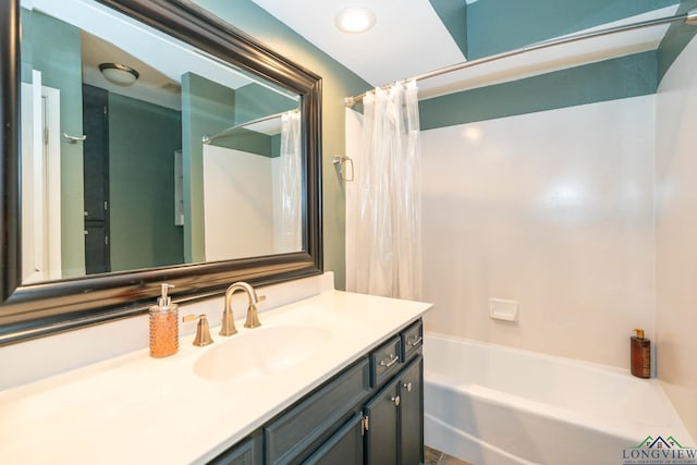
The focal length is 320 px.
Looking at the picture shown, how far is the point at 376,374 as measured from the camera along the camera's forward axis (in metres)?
1.09

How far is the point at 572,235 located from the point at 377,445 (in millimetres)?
1763

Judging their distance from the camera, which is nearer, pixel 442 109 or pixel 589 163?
pixel 589 163

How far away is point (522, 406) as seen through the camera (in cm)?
154

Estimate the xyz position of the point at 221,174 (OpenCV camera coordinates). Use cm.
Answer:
(-54, -24, 133)

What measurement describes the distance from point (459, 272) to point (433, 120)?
1.20 metres

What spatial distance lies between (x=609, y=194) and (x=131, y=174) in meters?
2.43

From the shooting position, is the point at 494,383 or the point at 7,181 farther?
the point at 494,383

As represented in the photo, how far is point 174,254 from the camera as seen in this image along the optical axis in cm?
110

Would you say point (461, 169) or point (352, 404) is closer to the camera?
point (352, 404)

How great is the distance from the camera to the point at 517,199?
218 centimetres

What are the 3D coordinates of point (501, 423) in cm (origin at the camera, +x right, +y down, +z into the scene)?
(77, 95, 158)

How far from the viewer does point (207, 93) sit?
1243mm

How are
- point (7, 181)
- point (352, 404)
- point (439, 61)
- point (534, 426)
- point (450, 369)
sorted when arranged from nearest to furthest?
1. point (7, 181)
2. point (352, 404)
3. point (534, 426)
4. point (439, 61)
5. point (450, 369)

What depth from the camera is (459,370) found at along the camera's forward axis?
231cm

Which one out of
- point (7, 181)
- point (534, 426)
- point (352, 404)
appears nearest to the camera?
point (7, 181)

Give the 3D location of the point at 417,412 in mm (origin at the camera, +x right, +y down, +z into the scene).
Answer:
(309, 803, 1412)

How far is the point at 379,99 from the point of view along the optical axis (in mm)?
1806

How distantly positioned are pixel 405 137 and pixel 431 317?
1453mm

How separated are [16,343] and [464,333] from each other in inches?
93.8

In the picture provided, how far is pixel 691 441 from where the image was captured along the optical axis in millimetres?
1324

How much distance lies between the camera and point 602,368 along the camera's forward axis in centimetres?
193

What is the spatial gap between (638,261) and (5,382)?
8.98 feet
